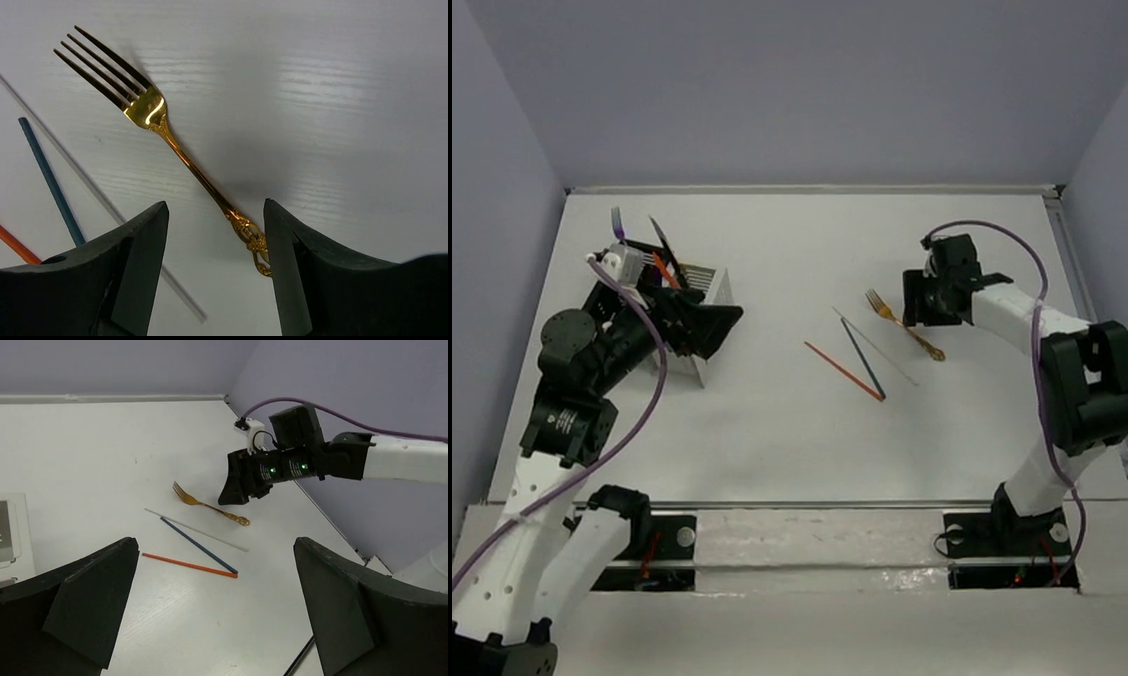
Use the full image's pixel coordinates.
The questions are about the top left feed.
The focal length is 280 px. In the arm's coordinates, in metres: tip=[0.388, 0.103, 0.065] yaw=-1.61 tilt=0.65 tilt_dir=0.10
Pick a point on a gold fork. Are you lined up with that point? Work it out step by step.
Gold fork: at (183, 159)
Spot straight below the gripper: (224, 185)
Error right in the picture: about -0.026 m
Error up in the picture: about 0.018 m
Picture right, in the arm's axes = (cos(yaw), sin(yaw)) = (cos(-1.61), sin(-1.61)) = (-0.039, -0.999)
Picture up, in the arm's axes = (-sin(yaw), cos(yaw)) = (0.999, -0.039)
Move = error right * picture right + error up * picture up = -0.026 * (-0.039, -0.999) + 0.018 * (0.999, -0.039) = (0.019, 0.025) m
Goal = tip + move = (0.388, 0.103) + (0.019, 0.025) = (0.407, 0.128) m
Distance to move = sqrt(0.019^2 + 0.025^2) = 0.031 m
Lined up (within 0.02 m)? 0.031 >= 0.02, so no
